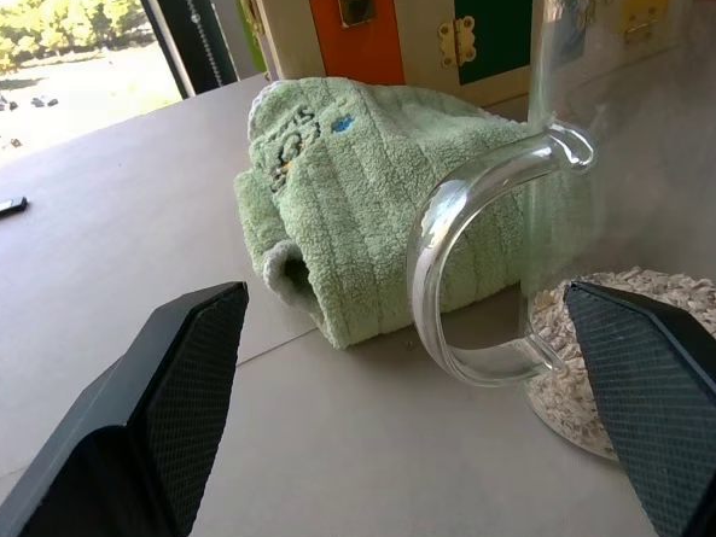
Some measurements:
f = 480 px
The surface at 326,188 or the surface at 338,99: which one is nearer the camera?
the surface at 326,188
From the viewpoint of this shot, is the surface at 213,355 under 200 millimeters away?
yes
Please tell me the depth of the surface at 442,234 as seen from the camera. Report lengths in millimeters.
about 118 millimeters
